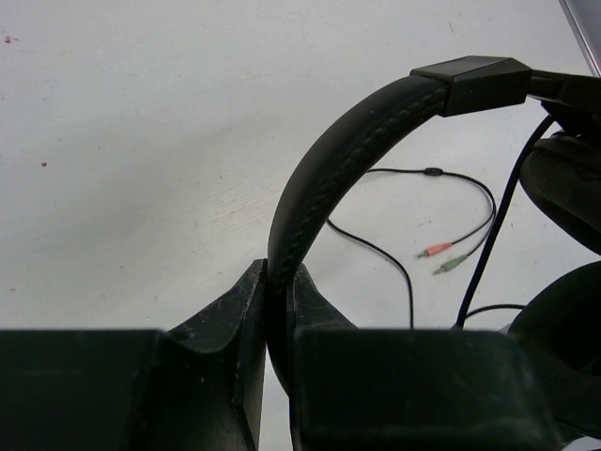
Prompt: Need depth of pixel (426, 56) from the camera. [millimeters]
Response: roughly 459 millimeters

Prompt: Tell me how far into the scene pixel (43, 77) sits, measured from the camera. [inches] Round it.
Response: roughly 14 inches

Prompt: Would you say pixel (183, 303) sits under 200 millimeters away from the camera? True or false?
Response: false

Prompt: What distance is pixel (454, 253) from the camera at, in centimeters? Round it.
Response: roughly 44 centimeters

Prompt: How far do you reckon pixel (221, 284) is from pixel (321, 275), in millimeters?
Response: roughly 107 millimeters

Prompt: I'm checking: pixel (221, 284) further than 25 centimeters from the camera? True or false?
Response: true

